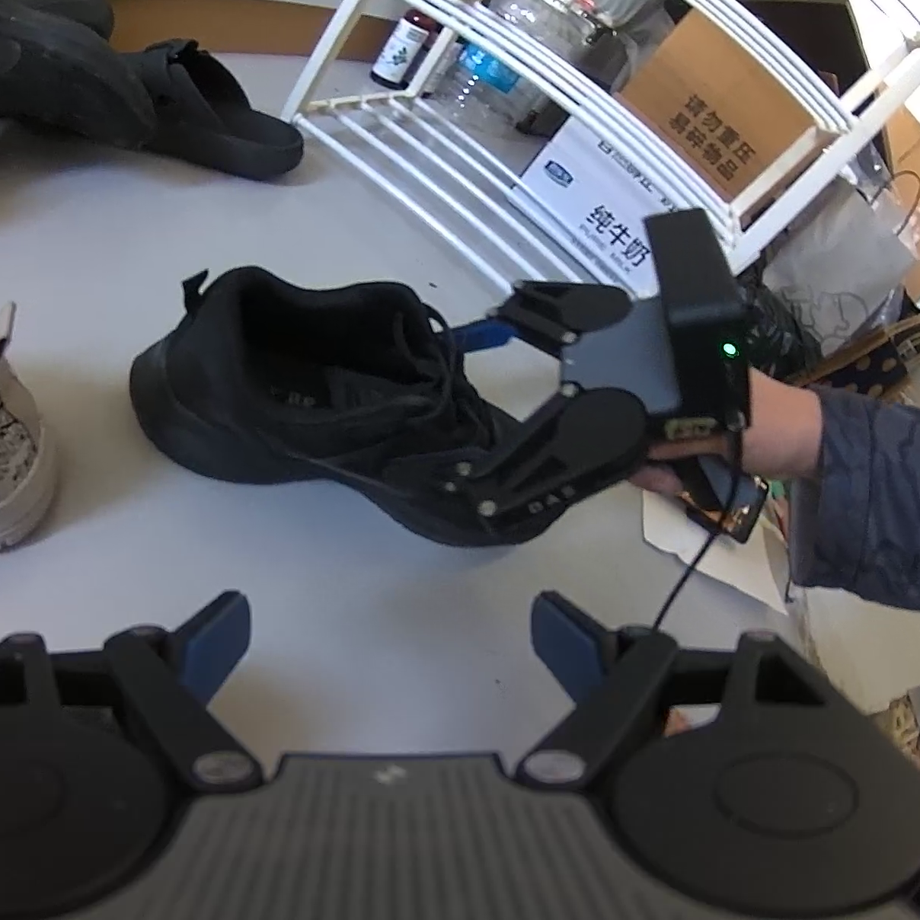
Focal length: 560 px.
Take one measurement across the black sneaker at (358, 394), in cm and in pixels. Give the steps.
Actual size ≈ 10.7 cm
Edges: (335, 480), (390, 283)
Size in the image = √((390 − 335)² + (480 − 283)²) = 205 px
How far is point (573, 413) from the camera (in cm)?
25.0
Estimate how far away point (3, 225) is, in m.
0.33
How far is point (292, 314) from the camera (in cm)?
28.1
